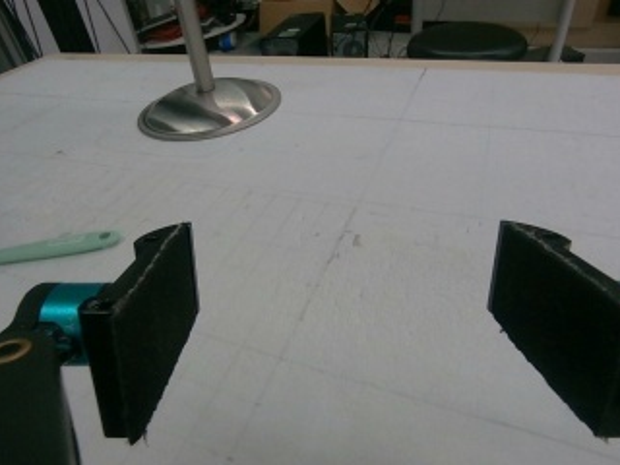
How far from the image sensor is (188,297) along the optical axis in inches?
3.73

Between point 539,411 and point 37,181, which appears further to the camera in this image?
point 37,181

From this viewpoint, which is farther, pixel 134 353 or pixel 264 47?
pixel 264 47

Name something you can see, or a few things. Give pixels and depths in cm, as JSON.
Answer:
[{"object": "brush handle", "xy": [24, 252], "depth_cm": 26.5}]

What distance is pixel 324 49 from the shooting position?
194.2 centimetres

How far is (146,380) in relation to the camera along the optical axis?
0.074 meters

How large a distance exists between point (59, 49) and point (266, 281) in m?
1.480

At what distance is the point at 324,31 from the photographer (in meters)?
1.933

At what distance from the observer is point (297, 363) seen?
192 millimetres

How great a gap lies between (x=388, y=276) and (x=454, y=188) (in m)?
0.093

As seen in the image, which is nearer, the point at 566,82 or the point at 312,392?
the point at 312,392

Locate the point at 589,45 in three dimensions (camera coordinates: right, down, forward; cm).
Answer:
(139.4, -93.3, 211.6)

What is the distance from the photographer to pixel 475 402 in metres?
0.171

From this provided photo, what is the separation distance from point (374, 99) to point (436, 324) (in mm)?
268

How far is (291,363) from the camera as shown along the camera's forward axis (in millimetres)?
192

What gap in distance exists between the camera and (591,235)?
0.778ft

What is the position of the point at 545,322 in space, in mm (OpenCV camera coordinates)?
(48, 18, 87)

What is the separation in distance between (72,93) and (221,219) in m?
0.374
